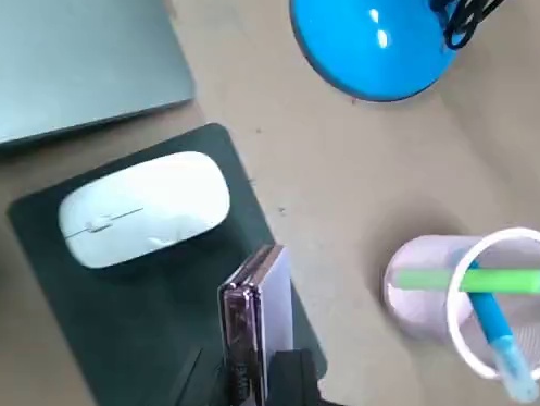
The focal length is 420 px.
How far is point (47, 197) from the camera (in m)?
0.288
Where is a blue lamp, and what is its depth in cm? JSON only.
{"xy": [380, 37], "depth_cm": 31.4}
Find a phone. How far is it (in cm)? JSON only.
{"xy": [255, 294], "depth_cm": 12.9}
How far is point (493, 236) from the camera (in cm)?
23.6
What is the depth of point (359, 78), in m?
0.312
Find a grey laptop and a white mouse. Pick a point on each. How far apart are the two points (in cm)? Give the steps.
Grey laptop: at (33, 57), depth ≈ 23.8 cm
White mouse: at (161, 201), depth ≈ 27.6 cm
Difference across the image ≈ 10.1 cm
Depth difference = 27.6 − 23.8 = 3.8 cm
Total distance = √(difference across the image² + depth difference²) = √(10.1² + 3.8²) = 10.8 cm
